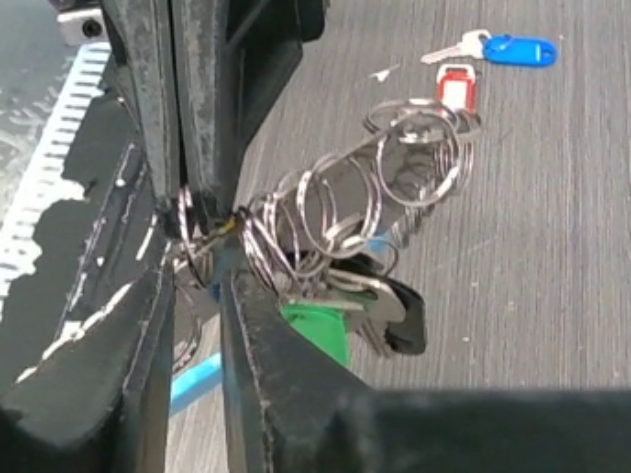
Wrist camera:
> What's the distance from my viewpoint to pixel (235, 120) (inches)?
I'd estimate 5.9 in.
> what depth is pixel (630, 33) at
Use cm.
The depth is 52.7 cm.
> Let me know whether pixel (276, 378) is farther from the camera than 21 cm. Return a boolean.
False
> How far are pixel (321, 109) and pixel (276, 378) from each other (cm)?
Approximately 42.9 cm.
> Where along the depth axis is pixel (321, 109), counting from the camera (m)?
The depth is 0.505 m.
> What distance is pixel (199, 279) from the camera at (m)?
Roughly 0.149 m.
